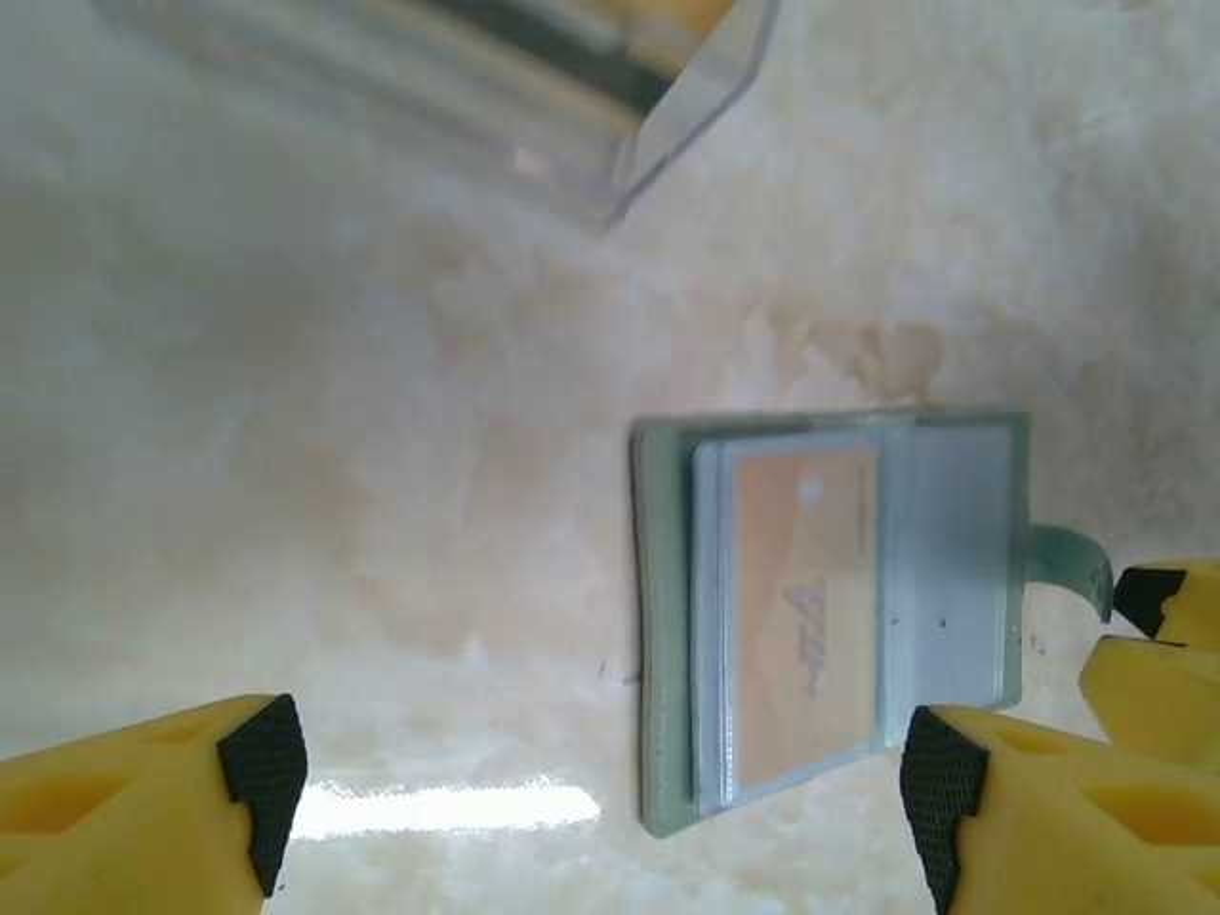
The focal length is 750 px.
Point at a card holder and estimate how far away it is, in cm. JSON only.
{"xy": [662, 631], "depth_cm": 18.7}
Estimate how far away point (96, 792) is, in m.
0.071
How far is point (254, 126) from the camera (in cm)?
13.8
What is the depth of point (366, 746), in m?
0.154
